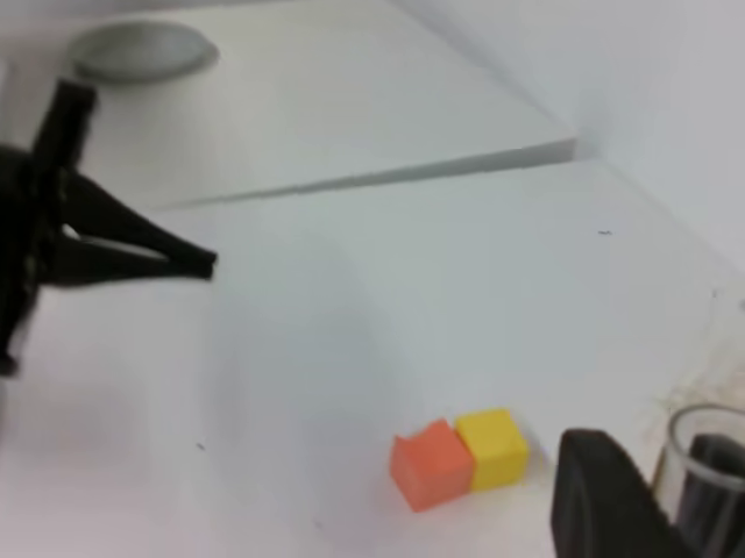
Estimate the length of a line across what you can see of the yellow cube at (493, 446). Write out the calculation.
Physical span ≈ 4.4 cm
Edge pixels: (485, 412), (503, 484)
Span in pixels = √((503 - 485)² + (484 - 412)²) = 74 px
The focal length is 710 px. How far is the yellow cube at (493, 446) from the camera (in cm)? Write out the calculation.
Distance from the camera = focal length × physical span / span in pixels = 710 × 4.4 / 74 = 42.2 cm
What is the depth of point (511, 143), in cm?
83.2
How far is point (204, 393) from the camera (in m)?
0.49
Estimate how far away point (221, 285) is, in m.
0.59
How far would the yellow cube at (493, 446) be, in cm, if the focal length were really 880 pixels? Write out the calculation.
Distance from the camera = focal length × physical span / span in pixels = 880 × 4.4 / 74 = 52.3 cm
